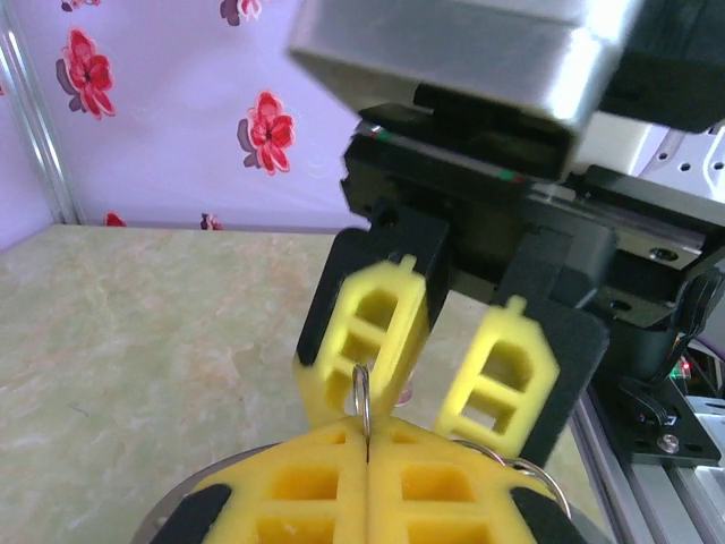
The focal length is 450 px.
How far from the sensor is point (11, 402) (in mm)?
376

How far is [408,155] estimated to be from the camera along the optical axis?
0.11m

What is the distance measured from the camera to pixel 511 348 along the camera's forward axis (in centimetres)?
10.2

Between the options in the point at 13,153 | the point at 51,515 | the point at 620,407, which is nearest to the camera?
the point at 51,515

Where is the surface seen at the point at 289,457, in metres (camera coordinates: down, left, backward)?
(0.030, 0.012, -0.073)

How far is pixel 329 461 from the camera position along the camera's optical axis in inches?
2.83

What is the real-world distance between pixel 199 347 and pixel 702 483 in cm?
42.3

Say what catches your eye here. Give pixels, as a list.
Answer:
- keyring (360, 394)

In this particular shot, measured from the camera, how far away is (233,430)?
1.148 ft

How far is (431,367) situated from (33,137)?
27.22 inches

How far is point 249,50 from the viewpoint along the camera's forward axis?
0.61 metres

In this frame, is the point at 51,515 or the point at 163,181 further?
the point at 163,181

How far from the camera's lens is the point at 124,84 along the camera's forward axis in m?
0.65

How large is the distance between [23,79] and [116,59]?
0.14 m

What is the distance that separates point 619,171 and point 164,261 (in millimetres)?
590

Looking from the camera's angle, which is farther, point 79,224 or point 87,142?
point 79,224

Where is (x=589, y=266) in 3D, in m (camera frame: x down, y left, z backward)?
(-0.001, -0.050, -0.098)

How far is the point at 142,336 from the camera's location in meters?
0.46
